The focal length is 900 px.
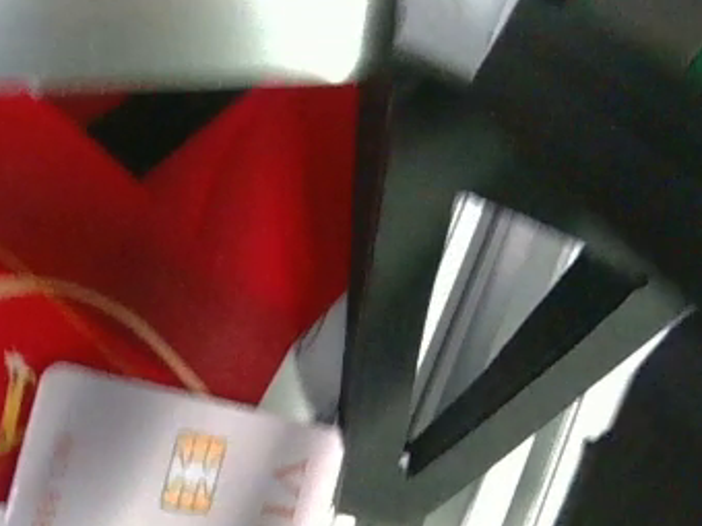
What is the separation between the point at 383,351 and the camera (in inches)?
5.35

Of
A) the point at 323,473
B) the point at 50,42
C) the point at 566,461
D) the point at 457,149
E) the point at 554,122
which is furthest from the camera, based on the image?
the point at 566,461

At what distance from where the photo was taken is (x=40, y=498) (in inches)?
4.41

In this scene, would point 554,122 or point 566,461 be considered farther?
point 566,461

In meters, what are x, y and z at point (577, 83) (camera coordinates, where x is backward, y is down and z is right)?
(-0.086, -0.016, 0.020)

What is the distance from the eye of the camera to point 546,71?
91 mm

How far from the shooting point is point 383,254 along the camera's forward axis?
127mm

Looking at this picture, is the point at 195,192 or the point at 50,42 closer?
the point at 50,42

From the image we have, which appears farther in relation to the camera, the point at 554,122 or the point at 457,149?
the point at 457,149

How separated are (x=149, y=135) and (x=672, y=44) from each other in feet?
0.230

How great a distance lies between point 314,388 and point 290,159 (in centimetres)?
3.6

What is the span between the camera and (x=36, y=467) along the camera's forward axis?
0.366ft

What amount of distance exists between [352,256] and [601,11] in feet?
0.187

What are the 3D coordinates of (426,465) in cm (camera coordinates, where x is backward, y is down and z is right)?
(-15.0, 3.4, 1.2)

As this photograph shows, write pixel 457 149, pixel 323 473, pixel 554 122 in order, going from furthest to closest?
1. pixel 323 473
2. pixel 457 149
3. pixel 554 122

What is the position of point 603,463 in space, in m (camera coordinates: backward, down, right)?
(-0.071, 0.016, 0.019)

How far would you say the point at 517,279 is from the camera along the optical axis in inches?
6.82

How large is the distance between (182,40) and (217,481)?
0.085 meters

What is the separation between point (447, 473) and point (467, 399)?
13mm

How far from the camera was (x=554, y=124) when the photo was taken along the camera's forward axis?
0.286ft

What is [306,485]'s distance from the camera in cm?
14.1

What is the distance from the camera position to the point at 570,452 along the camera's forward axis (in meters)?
0.185

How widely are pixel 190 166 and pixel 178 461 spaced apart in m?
0.042
